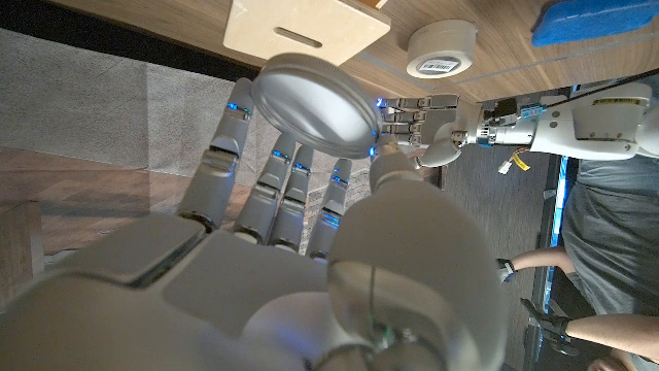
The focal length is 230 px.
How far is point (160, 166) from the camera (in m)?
0.468
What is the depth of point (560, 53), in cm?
47.2
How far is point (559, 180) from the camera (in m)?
1.528
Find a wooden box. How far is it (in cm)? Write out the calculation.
Location: (304, 25)
Edge pixels: (224, 32), (386, 32)
Size in pixels = 386 − 224 = 162 px
True size ≈ 17.8 cm
Distance = focal length × true size / size in pixels = 230 × 17.8 / 162 = 25.3 cm
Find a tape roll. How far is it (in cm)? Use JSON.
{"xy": [443, 46], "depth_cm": 39.4}
